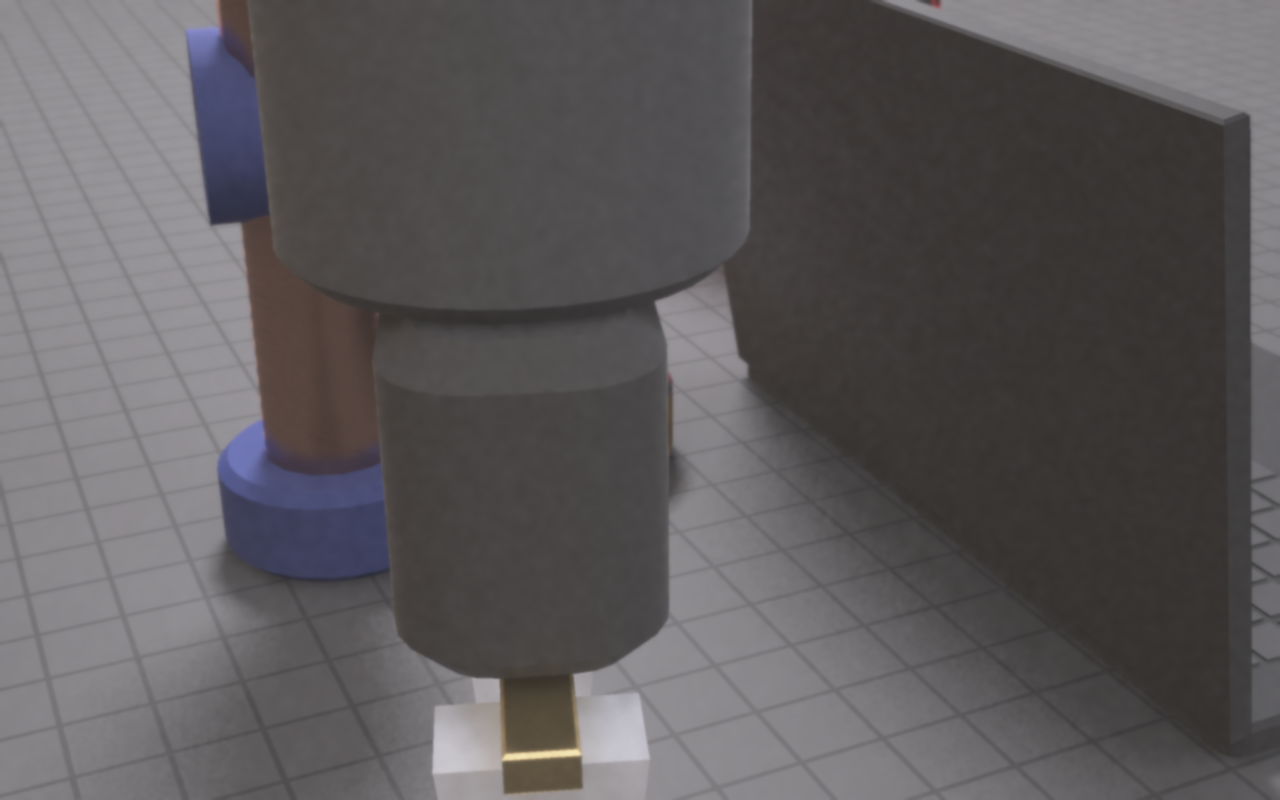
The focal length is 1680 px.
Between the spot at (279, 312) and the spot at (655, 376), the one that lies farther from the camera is the spot at (279, 312).
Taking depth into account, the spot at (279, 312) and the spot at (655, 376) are 14.9 inches apart.
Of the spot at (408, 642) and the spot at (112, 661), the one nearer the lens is the spot at (408, 642).
